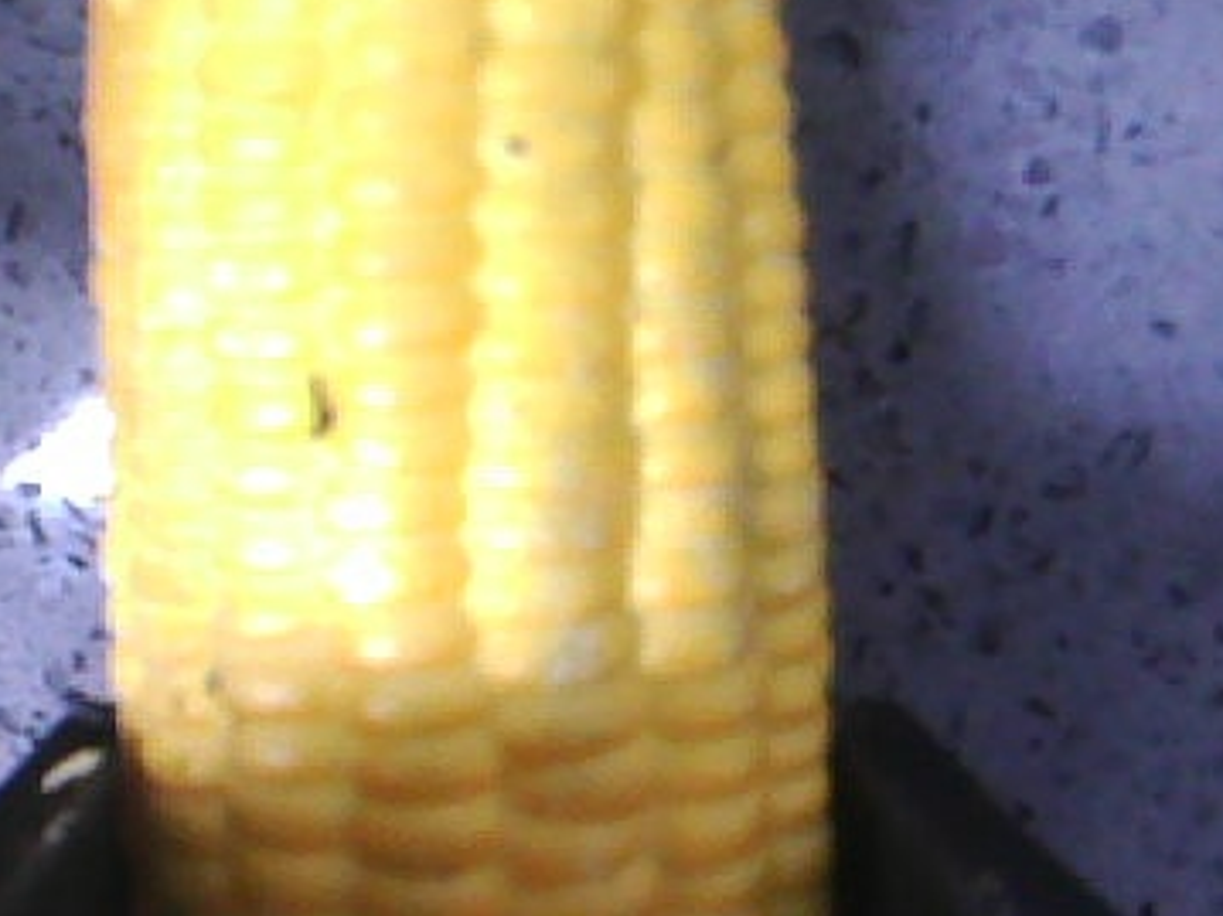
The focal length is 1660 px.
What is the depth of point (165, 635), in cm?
9.5
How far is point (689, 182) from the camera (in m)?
0.092
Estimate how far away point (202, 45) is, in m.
0.090
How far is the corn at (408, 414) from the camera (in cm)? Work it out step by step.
True size ≈ 4.0 cm
Endpoints: (117, 428), (811, 395)
Size in pixels = √((811 - 117)² + (428 - 395)²) = 695 px
Depth = focal length · true size / size in pixels = 1660 · 4.0 / 695 = 9.6 cm
